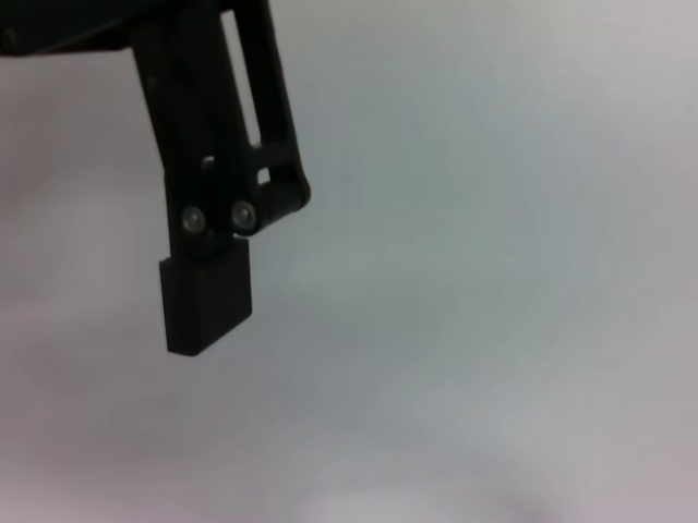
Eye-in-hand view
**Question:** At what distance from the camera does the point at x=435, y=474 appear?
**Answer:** 8.0 in

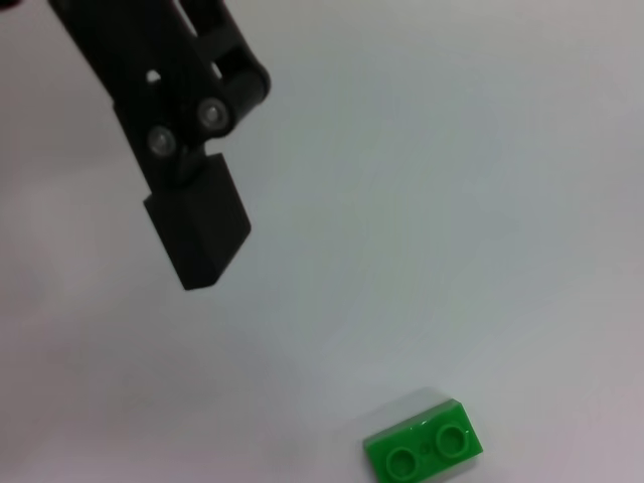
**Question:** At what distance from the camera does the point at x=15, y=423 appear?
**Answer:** 7.4 in

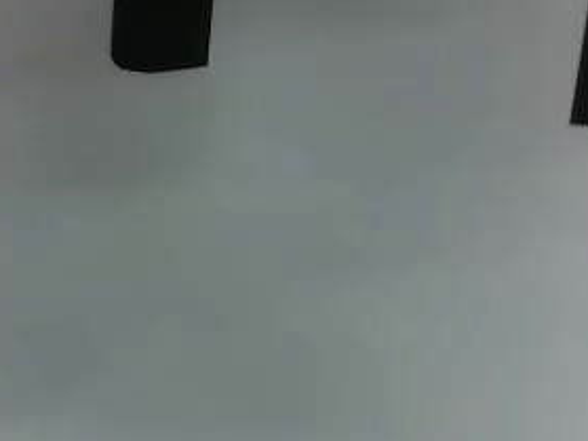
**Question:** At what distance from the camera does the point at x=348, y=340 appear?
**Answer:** 9.8 in

